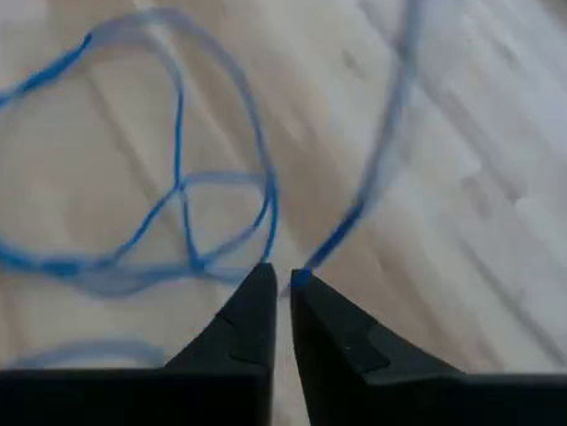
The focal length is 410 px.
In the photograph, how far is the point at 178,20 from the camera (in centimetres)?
23.9

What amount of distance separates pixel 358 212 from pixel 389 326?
0.207 ft

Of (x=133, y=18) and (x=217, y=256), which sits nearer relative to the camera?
(x=217, y=256)

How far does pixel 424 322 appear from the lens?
0.221 metres

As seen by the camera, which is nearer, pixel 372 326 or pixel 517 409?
pixel 517 409

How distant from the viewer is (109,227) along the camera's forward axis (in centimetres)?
17.0

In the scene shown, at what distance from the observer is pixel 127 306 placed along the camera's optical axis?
0.522 ft

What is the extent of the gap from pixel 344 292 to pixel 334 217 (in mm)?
41

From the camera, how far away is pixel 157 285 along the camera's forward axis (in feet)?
0.552

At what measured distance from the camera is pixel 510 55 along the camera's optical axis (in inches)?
15.44

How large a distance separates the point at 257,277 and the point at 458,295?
18.2 cm

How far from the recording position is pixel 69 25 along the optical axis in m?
0.205

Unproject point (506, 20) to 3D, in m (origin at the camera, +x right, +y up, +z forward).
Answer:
(0.220, 0.191, 0.422)

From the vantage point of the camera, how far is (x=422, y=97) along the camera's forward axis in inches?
12.10

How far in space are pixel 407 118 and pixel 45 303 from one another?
0.812 feet

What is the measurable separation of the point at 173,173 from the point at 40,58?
89 mm

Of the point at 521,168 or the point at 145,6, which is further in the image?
the point at 521,168

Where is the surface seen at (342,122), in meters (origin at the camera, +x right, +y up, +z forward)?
(0.036, 0.057, 0.260)

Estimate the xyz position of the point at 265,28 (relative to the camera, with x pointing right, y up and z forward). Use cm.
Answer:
(-1.2, 12.3, 26.9)

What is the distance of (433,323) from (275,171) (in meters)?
0.117

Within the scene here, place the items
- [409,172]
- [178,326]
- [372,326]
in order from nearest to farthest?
1. [372,326]
2. [178,326]
3. [409,172]

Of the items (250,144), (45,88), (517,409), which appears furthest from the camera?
(250,144)

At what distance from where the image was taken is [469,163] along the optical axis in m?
0.295
